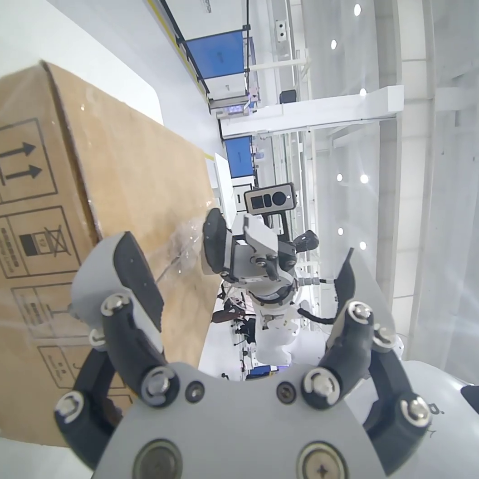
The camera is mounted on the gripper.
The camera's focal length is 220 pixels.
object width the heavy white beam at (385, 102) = 60 cm
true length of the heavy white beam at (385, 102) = 380 cm
